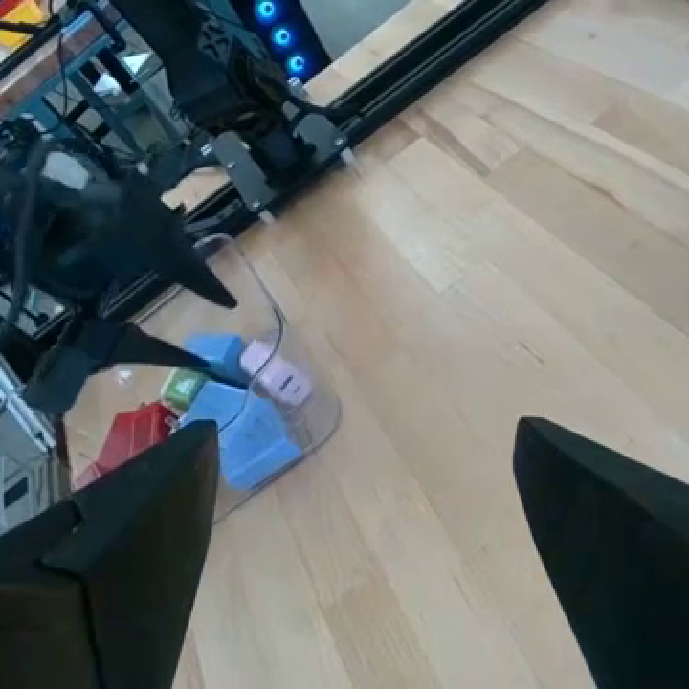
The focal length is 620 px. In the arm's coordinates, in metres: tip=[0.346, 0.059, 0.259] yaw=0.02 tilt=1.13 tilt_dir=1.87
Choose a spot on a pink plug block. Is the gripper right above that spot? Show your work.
Pink plug block: pixel (286, 383)
Going straight down, the gripper lands: below the image
Gap right in the image ~ -0.193 m
Gap up in the image ~ 0.251 m
Image right, in the arm's axes = (cos(yaw), sin(yaw)) = (cos(0.02), sin(0.02)) = (1.000, 0.020)
Image up, in the arm's axes = (-sin(yaw), cos(yaw)) = (-0.020, 1.000)
Move = gap right * image right + gap up * image up = -0.193 * (1.000, 0.020) + 0.251 * (-0.020, 1.000) = (-0.198, 0.247) m
Goal = tip + move = (0.346, 0.059) + (-0.198, 0.247) = (0.148, 0.306) m
Distance to move = sqrt((-0.198)**2 + 0.247**2) = 0.317 m
Lined up (within 0.02 m)? 0.317 >= 0.02, so no
